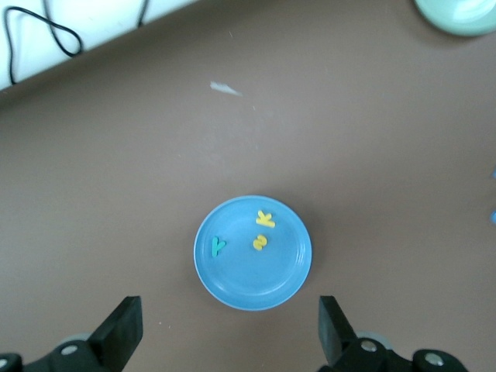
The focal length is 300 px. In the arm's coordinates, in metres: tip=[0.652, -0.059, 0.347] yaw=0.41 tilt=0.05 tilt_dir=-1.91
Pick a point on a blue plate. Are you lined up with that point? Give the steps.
Blue plate: pixel (249, 278)
Where the gripper would land: (250, 201)
Error right in the picture ~ -0.006 m
Error up in the picture ~ -0.137 m
Picture right, in the arm's axes = (cos(yaw), sin(yaw)) = (cos(0.41), sin(0.41)) = (0.917, 0.399)
Picture up, in the arm's axes = (-sin(yaw), cos(yaw)) = (-0.399, 0.917)
Move = error right * picture right + error up * picture up = -0.006 * (0.917, 0.399) + (-0.137) * (-0.399, 0.917) = (0.049, -0.128) m
New position = tip + move = (0.652, -0.059) + (0.049, -0.128) = (0.701, -0.187) m
Length of the move = sqrt(0.049**2 + (-0.128)**2) = 0.137 m
Lined up (within 0.02 m)? 0.137 >= 0.02, so no
